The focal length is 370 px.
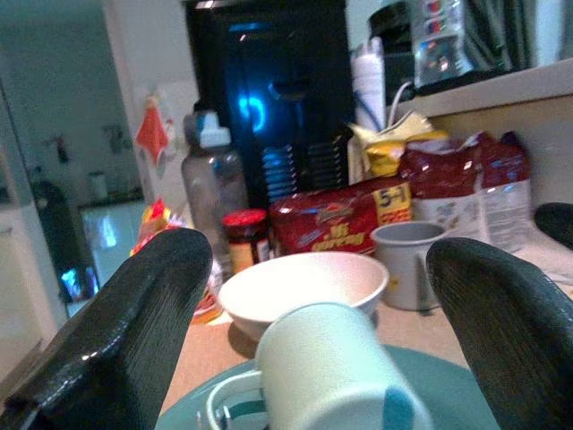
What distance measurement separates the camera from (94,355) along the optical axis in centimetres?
5.5

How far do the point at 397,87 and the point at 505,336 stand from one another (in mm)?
776

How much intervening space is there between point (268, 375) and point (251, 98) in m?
0.50

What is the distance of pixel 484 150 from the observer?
1.538 feet

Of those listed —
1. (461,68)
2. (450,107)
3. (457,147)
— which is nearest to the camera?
(457,147)

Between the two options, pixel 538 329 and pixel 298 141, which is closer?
pixel 538 329

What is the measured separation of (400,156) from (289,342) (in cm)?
35.9

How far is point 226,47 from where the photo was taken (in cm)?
59.4

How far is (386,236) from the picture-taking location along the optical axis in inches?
16.85

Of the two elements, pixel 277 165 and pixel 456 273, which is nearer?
pixel 456 273

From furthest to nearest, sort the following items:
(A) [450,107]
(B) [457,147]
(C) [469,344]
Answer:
(A) [450,107] > (B) [457,147] > (C) [469,344]

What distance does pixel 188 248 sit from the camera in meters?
0.09

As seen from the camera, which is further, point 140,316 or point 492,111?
point 492,111

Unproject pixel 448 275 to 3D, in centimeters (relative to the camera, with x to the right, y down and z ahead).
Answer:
(4.0, 1.5, 9.1)

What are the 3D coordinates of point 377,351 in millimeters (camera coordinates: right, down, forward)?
(48, 77, 203)

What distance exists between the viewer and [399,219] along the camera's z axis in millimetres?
471

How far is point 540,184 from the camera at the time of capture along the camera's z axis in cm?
48.6

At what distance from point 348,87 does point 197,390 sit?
557 millimetres

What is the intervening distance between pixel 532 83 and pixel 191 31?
50.3cm

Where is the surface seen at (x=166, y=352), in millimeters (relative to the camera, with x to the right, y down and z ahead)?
(-26, 29, 75)

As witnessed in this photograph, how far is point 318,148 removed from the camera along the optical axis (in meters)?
0.65

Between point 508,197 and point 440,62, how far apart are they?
32.6cm

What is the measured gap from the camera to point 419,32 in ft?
2.24
